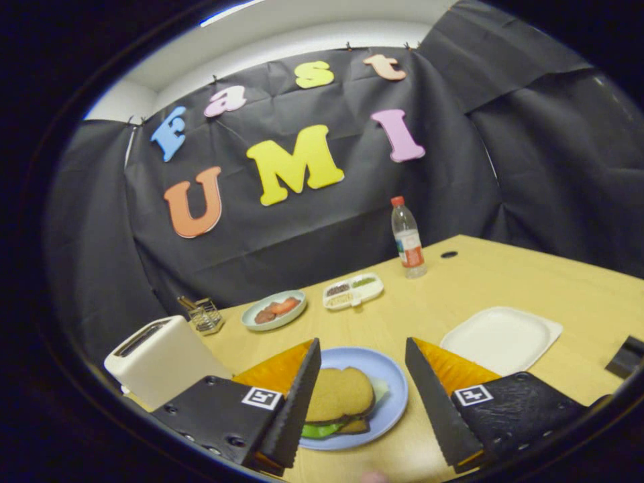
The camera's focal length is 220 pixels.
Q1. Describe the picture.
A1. A gripper with open jaws is over a wooden table with a sandwich on a plate, a toaster, dishes of food and a bottle, in front of a black curtain with colorful letters.

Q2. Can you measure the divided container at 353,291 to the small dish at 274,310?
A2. about 22.8 centimeters

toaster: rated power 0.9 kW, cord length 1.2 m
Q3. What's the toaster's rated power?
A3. The toaster's rated power is 0.9 kW.

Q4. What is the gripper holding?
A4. The gripper doesn't appear to be holding anything; its jaws are open.

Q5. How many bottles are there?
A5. There is one bottle.

